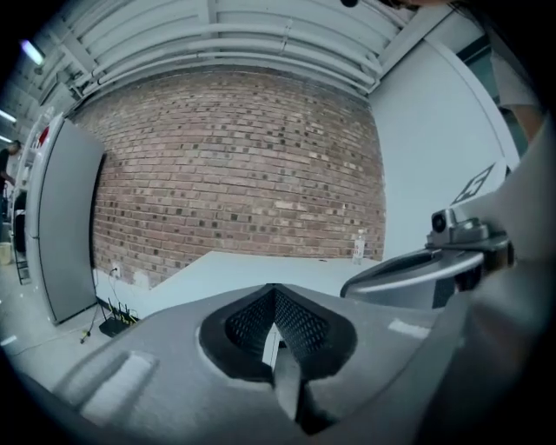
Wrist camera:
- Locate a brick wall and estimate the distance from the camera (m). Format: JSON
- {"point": [234, 165], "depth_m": 0.830}
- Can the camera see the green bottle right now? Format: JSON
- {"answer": false}
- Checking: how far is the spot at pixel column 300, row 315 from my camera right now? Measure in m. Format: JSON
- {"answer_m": 0.068}
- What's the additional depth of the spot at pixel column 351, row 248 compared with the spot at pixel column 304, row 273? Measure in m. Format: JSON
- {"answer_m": 0.387}
